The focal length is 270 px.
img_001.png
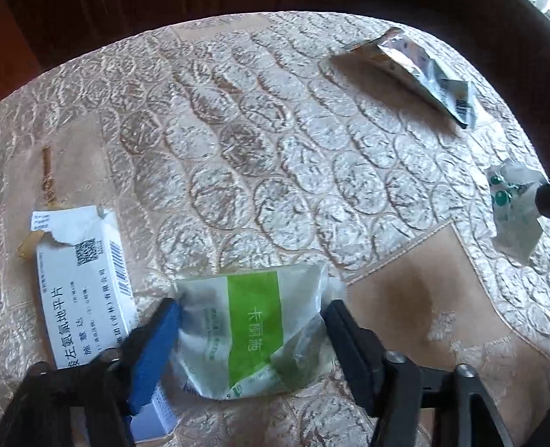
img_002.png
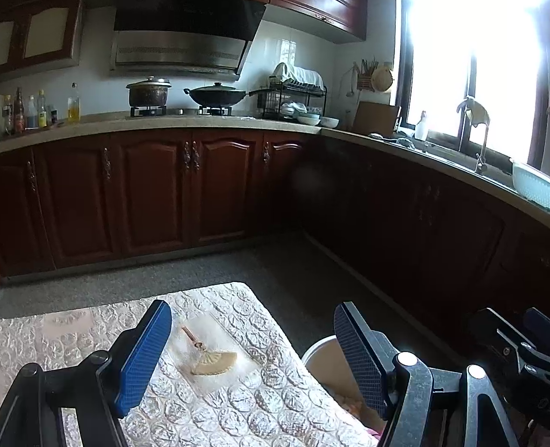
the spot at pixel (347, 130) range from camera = 205 cm.
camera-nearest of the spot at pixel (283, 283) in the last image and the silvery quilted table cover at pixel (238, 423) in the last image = The silvery quilted table cover at pixel (238, 423) in the last image.
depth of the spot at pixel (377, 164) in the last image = 130 cm.
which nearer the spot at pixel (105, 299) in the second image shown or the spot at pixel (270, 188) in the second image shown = The spot at pixel (105, 299) in the second image shown.
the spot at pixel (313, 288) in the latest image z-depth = 140 cm.
